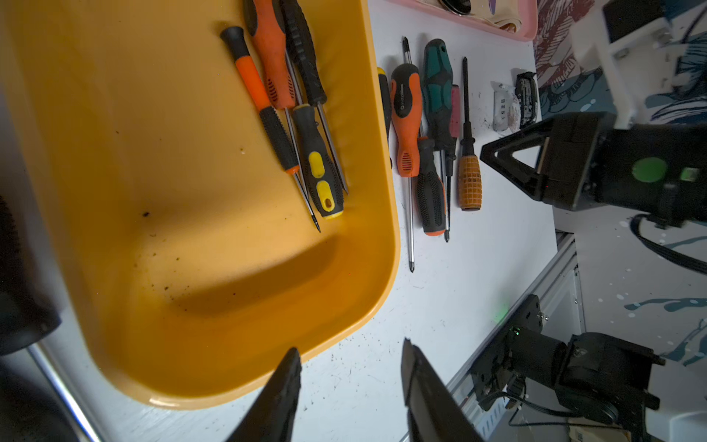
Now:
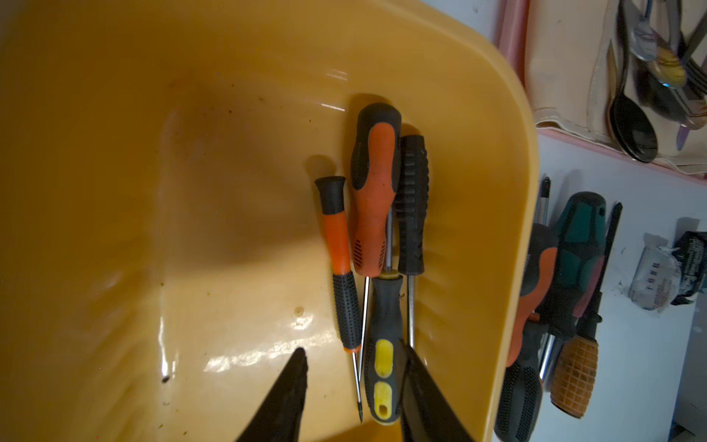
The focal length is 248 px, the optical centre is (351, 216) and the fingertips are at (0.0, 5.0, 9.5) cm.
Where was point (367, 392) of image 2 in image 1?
[312, 196]
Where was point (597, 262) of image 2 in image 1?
[451, 87]
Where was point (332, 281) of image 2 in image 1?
[260, 118]
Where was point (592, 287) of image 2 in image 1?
[461, 116]
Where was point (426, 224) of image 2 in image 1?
[317, 62]
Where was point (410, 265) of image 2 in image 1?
[315, 93]
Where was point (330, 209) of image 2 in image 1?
[237, 53]
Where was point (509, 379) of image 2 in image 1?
[421, 186]
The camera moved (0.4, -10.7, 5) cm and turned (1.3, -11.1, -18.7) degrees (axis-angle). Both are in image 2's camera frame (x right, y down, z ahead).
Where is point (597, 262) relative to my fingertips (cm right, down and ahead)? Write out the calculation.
Match in image 1: (451, 87)
Lens distortion: small, but non-square pixels can throw off triangulation
Estimated depth ≈ 18.4 cm
Right of the camera ≈ 18.3 cm
Down from the camera ≈ 3.2 cm
Offset = (right, down, depth) - fingertips = (18.3, 3.2, 18.4) - (0.0, 5.0, 9.5) = (18.3, -1.8, 8.9) cm
Between the fingers? no
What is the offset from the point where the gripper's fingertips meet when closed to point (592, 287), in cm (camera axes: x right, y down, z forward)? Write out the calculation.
Match in image 1: (461, 116)
Lens distortion: small, but non-square pixels can throw off triangulation
Estimated depth ≈ 19.9 cm
Right of the camera ≈ 19.4 cm
Down from the camera ≈ 5.3 cm
Offset = (right, down, depth) - fingertips = (19.4, 5.3, 19.9) - (0.0, 5.0, 9.5) = (19.4, 0.3, 10.4) cm
Between the fingers? no
